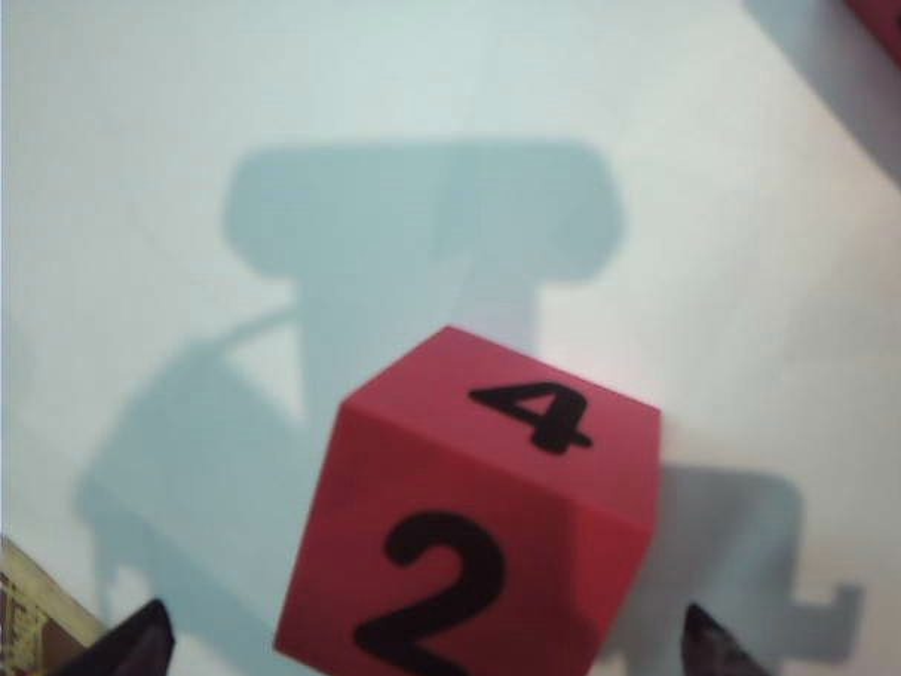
How much further along its pointing direction must the tool tip go to reach the level of the red block at (x=468, y=522), in metres? Tell me briefly. Answer: 0.012 m.
The red block at (x=468, y=522) — how much sideways and how much up or down to line up, in metres? Tell me briefly. Answer: Move the gripper 0.006 m right and 0.008 m up.
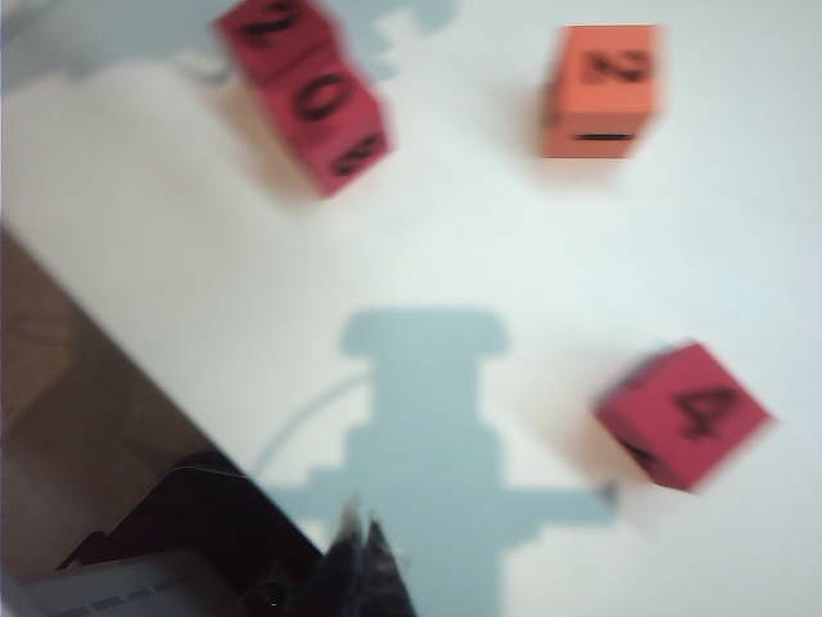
How much further along its pointing direction must the tool tip go to reach the level of the orange block at (x=605, y=91), in metres? Tell me briefly. Answer: 0.254 m.
The orange block at (x=605, y=91) — how much sideways and how much up or down to line up, in metres? Tell me briefly. Answer: Move the gripper 0.100 m right and 0.018 m up.
